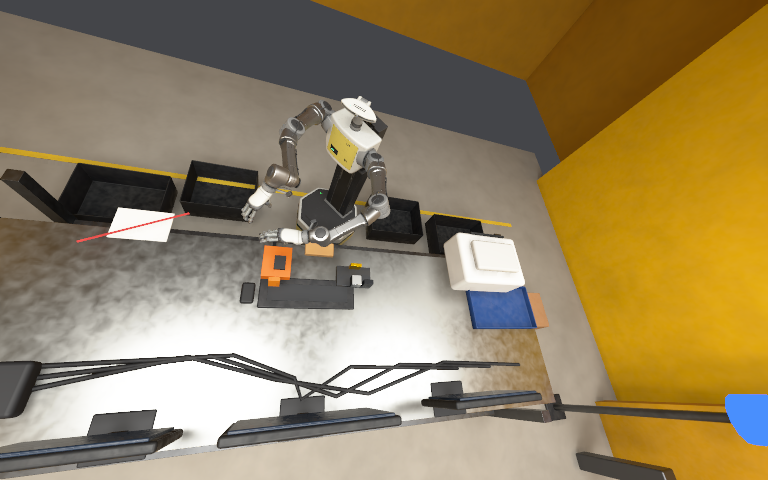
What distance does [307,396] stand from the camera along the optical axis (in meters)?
1.47

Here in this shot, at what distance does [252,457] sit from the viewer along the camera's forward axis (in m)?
1.90

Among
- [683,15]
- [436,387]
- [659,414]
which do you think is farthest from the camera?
[683,15]

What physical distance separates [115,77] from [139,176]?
131.9 centimetres

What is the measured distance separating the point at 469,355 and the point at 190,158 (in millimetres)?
2903

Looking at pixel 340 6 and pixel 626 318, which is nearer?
pixel 626 318

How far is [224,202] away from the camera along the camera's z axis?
2.57 m

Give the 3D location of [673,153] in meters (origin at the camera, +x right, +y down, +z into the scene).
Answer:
(2.934, -0.877, 2.905)

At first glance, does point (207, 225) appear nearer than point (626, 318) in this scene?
Yes

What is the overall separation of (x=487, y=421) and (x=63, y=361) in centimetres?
286.1

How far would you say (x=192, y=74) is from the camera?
10.081 feet

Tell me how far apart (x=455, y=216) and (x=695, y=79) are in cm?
261.7

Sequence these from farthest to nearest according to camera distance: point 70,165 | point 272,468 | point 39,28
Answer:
point 39,28 → point 70,165 → point 272,468

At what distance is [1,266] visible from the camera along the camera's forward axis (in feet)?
4.23

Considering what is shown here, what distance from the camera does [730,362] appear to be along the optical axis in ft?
7.90

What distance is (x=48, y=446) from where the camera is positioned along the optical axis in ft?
2.74

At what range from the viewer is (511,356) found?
201.3 cm

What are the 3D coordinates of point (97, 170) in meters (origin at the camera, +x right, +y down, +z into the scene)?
(-2.178, -0.528, 2.179)

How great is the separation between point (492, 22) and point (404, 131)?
2.94m

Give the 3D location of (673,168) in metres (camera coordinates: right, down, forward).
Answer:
(2.922, -0.722, 2.893)

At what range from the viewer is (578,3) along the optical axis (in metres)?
4.74

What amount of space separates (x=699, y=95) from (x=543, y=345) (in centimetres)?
288.0

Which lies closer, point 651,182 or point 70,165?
point 70,165
